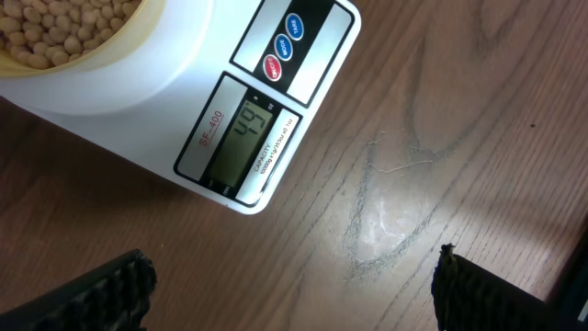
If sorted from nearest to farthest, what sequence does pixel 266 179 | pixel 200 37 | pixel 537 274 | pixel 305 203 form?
pixel 200 37
pixel 266 179
pixel 305 203
pixel 537 274

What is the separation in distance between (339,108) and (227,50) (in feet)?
0.275

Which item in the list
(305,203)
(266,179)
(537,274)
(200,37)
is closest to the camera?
(200,37)

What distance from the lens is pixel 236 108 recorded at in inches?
7.13

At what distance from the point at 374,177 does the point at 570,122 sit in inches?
6.59

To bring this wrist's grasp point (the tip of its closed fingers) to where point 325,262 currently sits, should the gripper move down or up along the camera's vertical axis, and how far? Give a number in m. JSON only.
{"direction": "down", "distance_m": 0.037}

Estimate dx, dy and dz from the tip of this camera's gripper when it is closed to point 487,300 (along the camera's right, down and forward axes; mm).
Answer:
(48, -1, -22)

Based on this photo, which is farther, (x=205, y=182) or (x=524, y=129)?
(x=524, y=129)

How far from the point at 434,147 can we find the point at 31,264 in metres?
0.286

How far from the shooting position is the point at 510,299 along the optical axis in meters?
0.066

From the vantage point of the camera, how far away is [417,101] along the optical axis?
0.713ft

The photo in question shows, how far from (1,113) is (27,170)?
1.47 inches

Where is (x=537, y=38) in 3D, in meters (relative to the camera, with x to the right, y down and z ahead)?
(0.184, -0.098, 0.226)

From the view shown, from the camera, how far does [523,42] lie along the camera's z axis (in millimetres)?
225

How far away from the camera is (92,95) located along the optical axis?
15.2 centimetres

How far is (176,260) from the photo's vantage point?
0.668 ft

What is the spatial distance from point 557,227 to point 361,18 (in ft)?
0.752

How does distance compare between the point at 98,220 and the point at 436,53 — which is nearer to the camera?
the point at 98,220

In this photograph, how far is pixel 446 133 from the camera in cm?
22.2

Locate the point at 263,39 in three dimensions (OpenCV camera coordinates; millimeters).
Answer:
(-20, -76, 179)

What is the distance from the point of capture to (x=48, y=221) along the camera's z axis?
19.1 cm

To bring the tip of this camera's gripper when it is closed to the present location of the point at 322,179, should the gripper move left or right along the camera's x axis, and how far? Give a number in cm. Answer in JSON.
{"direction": "right", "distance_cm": 2.0}

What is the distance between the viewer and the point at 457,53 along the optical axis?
0.717 feet

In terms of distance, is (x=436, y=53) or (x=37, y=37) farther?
(x=436, y=53)

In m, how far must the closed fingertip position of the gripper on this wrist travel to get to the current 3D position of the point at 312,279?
0.132

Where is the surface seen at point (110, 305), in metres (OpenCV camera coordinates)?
(-0.049, 0.037, 0.078)

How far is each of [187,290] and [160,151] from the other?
0.100 m
